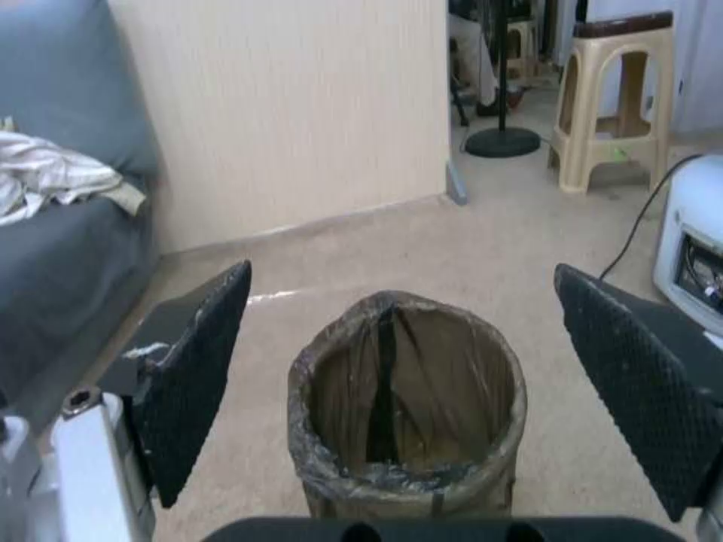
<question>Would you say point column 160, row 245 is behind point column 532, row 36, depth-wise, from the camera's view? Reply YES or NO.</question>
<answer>NO</answer>
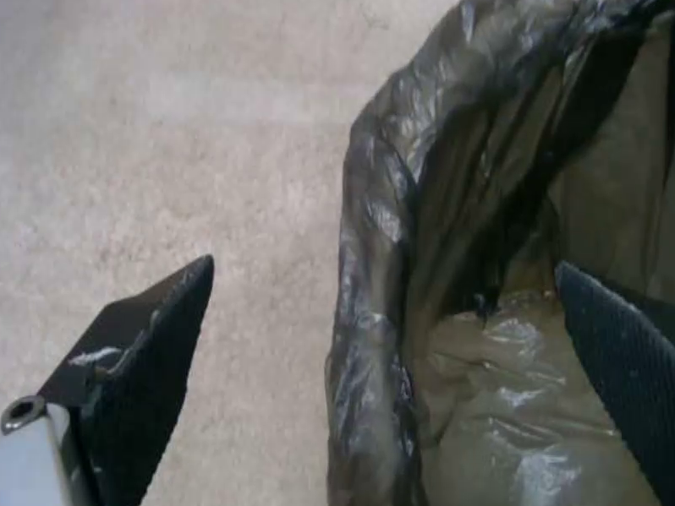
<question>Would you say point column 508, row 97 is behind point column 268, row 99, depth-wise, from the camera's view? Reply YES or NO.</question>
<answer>NO</answer>
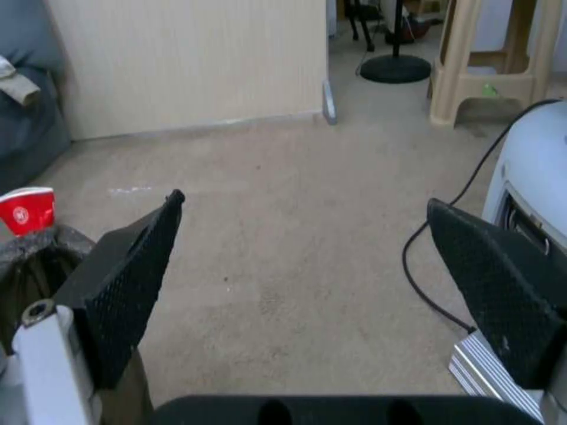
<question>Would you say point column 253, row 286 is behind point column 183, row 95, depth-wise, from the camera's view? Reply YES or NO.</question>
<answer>NO</answer>
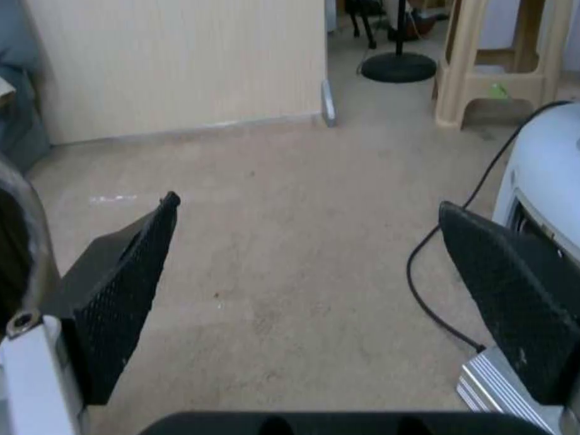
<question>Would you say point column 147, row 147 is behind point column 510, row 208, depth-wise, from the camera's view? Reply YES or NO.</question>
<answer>YES</answer>
